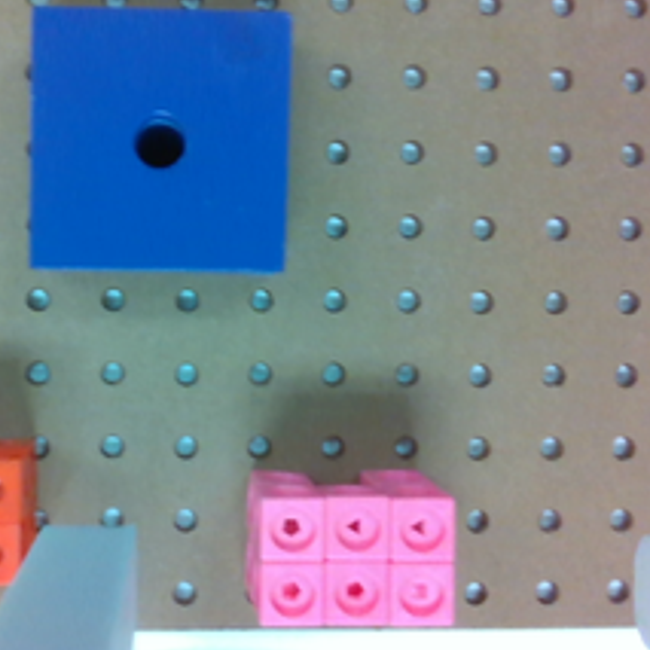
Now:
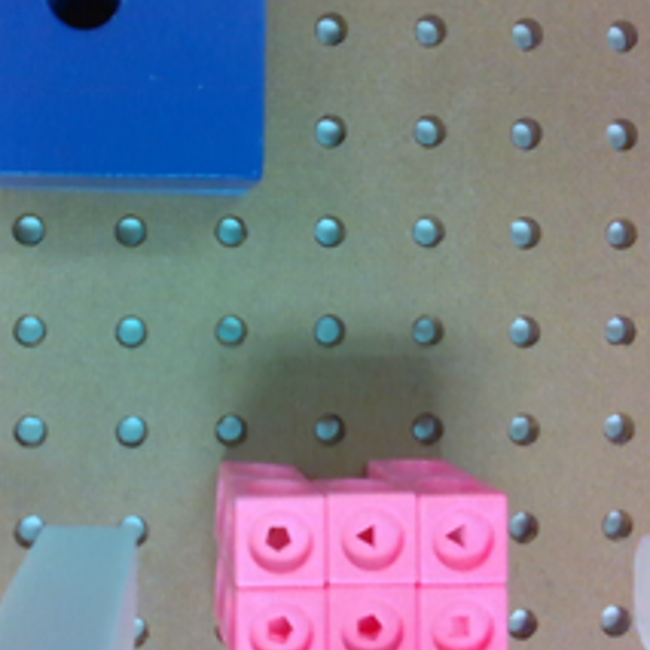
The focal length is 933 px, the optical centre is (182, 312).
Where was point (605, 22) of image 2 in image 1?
[546, 143]
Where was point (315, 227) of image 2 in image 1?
[324, 297]
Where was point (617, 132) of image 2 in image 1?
[555, 225]
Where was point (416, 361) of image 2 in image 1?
[398, 397]
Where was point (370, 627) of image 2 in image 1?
[356, 590]
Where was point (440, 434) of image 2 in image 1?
[416, 451]
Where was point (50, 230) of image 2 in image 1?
[128, 299]
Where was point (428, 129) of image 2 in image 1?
[410, 224]
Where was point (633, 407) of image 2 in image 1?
[563, 432]
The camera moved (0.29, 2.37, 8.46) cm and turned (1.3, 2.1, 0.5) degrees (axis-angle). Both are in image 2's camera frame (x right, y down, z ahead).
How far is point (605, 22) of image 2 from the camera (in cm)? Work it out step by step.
Same point in image 1: (546, 143)
Lens distortion: small
With the camera's turn undone = (546, 143) rotated by (-1.3, -2.1, -0.5) degrees = (504, 164)
Shift in y = 164 - 22 = 142 px
Pixels from centre = 164 - 312 = -148 px
Depth = (focal length * move down - pixels from centre * move ahead) / shift = (933 * 2.37 - (-148) * 8.46) / 142 = (2211.21 - (-1252.08)) / 142 = 3463.29 / 142 = 24.4 cm
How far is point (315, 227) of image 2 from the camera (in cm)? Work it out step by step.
Same point in image 1: (324, 297)
Lens distortion: small
With the camera's turn undone = (324, 297) rotated by (-1.3, -2.1, -0.5) degrees = (289, 317)
Shift in y = 317 - 227 = 90 px
Pixels from centre = 317 - 312 = 5 px
Depth = (focal length * move down - pixels from centre * move ahead) / shift = (933 * 2.37 - 5 * 8.46) / 90 = (2211.21 - 42.3) / 90 = 2168.91 / 90 = 24.1 cm
